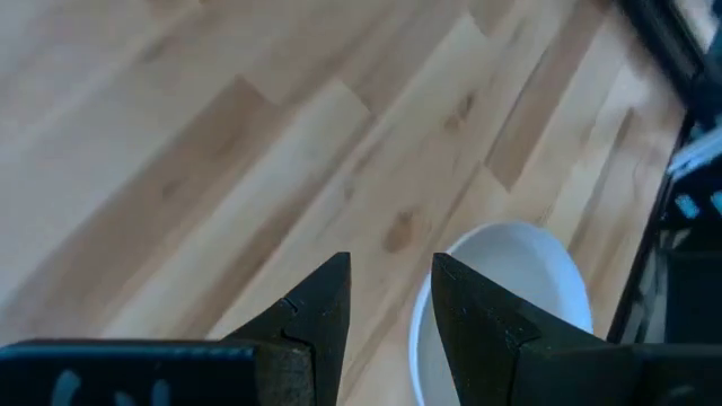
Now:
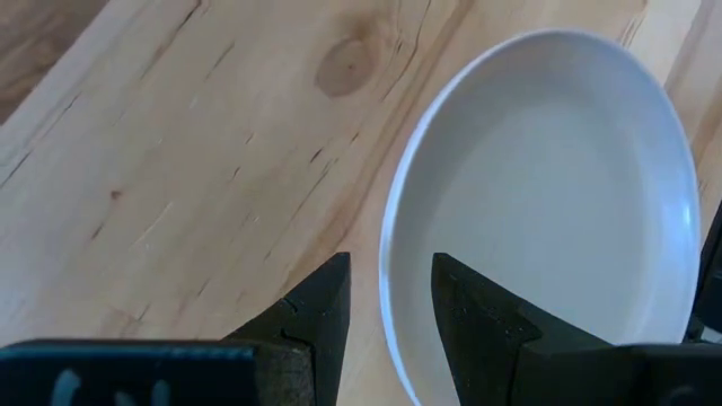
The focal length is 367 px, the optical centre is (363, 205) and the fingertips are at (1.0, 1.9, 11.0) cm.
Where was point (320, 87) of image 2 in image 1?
[384, 247]
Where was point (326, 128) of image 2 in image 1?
[385, 268]
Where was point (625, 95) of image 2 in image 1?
[545, 258]
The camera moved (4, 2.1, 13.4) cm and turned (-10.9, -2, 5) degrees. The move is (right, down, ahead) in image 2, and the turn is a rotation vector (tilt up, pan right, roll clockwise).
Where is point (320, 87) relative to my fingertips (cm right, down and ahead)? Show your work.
Same point in image 1: (384, 247)
Lens distortion: small
Corrected for the turn = (384, 247) rotated by (10.9, 2, -5) degrees = (397, 174)
Shift in y = 174 - 87 = 87 px
Pixels from centre = 174 - 205 = -31 px
Depth = (focal length * move down - pixels from centre * move ahead) / shift = (367 * 2.1 - (-31) * 13.4) / 87 = (770.7 - (-415.4)) / 87 = 1186.1 / 87 = 13.6 cm
Right of the camera = (x - centre x) * depth / focal length = (320 - 363) * 13.6 / 367 = -1.6 cm
Down from the camera = (y - centre y) * depth / focal length = (87 - 205) * 13.6 / 367 = -4.4 cm
Offset = (right, down, depth) - fingertips = (-1.6, -4.4, 13.6) - (1.0, 1.9, 11.0) = (-2.6, -6.3, 2.6) cm
Is that point where the fingertips would close? no
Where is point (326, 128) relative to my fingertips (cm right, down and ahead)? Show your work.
Same point in image 1: (385, 268)
Lens distortion: small
Corrected for the turn = (385, 268) rotated by (10.9, 2, -5) degrees = (400, 195)
Shift in x = 400 - 326 = 74 px
Pixels from centre = 400 - 363 = 37 px
Depth = (focal length * move right - pixels from centre * move ahead) / shift = (367 * 4 - 37 * 13.4) / 74 = (1468 - 495.8) / 74 = 972.2 / 74 = 13.1 cm
Right of the camera = (x - centre x) * depth / focal length = (326 - 363) * 13.1 / 367 = -1.3 cm
Down from the camera = (y - centre y) * depth / focal length = (128 - 205) * 13.1 / 367 = -2.7 cm
Offset = (right, down, depth) - fingertips = (-1.3, -2.7, 13.1) - (1.0, 1.9, 11.0) = (-2.3, -4.6, 2.1) cm
Is that point where the fingertips would close? no
